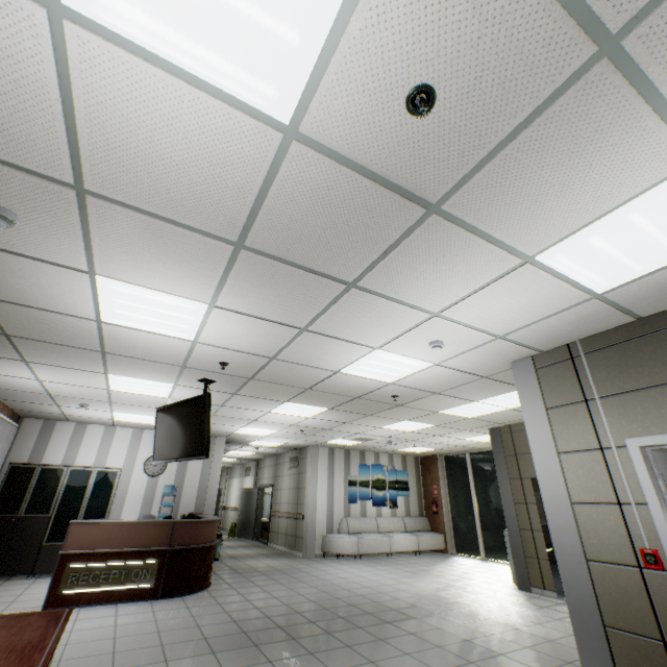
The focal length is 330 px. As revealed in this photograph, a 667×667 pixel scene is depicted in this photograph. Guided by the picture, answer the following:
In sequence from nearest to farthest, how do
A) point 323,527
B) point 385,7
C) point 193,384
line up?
point 385,7, point 193,384, point 323,527

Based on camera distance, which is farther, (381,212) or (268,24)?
(381,212)

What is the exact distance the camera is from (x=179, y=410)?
16.4 ft

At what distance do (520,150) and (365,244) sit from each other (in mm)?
1078

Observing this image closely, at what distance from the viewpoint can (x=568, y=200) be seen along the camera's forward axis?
2.09 m

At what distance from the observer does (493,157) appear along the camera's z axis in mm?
1849

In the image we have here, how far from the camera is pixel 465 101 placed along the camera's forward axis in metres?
1.58

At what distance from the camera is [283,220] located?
7.48 feet

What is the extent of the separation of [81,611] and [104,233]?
605 cm

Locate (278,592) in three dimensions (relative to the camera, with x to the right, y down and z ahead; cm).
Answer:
(-104, 494, 636)

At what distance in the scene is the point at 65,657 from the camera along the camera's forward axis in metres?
3.65

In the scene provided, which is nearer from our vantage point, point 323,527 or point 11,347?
point 11,347

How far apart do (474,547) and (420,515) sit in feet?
7.30

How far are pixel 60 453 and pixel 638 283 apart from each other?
37.7 feet

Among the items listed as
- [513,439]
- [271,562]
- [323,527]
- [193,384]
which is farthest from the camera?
[323,527]

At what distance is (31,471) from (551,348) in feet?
34.7

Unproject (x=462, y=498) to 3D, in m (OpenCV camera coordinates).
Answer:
(4.58, 5.88, 11.88)

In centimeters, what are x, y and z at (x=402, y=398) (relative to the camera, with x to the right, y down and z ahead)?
(128, 120, 615)

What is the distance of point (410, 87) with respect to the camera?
153 centimetres

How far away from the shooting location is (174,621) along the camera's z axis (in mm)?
4754

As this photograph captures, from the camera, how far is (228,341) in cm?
405

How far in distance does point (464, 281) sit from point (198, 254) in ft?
7.24

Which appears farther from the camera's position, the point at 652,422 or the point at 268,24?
the point at 652,422
